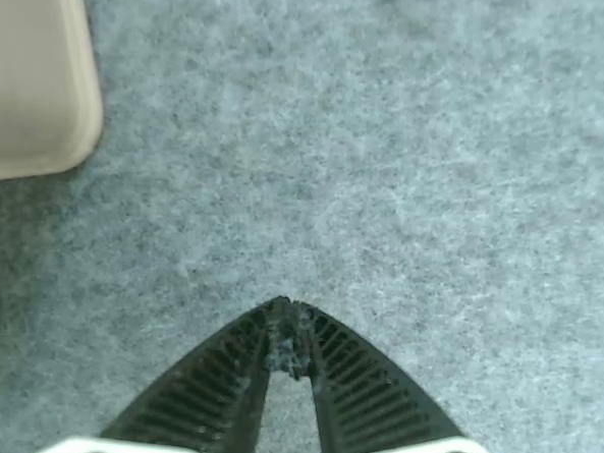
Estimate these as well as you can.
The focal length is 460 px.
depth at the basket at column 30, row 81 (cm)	11.7
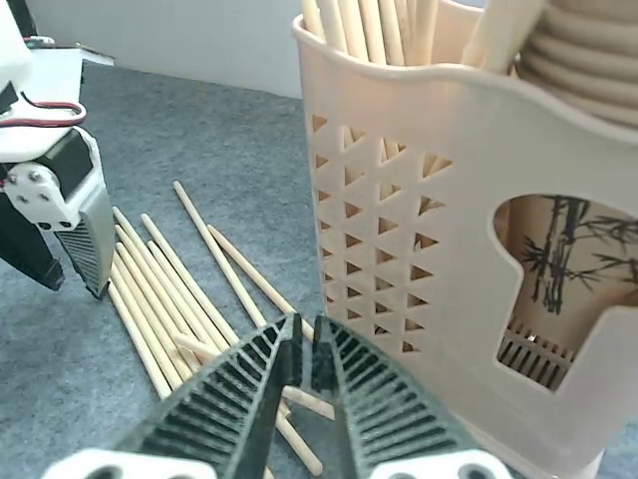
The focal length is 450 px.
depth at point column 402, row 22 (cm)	17.5
